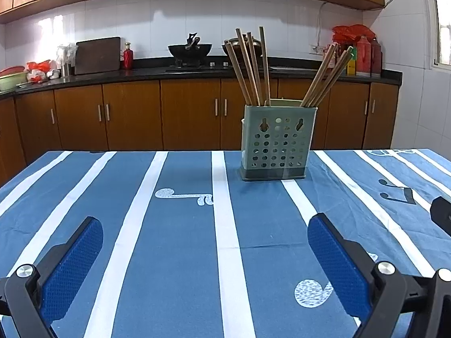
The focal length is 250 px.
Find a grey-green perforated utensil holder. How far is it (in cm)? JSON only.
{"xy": [276, 133], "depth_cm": 41.9}
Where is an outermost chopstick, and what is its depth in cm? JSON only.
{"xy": [307, 98], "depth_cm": 39.1}
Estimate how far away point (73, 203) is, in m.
0.366
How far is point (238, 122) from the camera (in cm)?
158.1
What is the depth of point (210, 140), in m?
1.610
